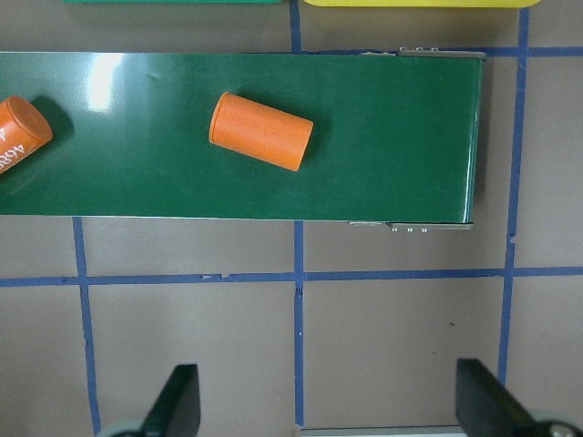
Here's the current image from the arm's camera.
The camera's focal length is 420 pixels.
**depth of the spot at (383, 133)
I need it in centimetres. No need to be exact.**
39 cm

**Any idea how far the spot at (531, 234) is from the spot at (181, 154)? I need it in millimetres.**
389 mm

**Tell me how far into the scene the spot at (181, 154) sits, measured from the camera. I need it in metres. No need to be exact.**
0.39 m

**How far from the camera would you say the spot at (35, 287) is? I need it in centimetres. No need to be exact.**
49 cm

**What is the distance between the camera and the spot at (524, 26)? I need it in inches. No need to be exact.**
17 in

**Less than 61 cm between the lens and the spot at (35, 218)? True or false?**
True

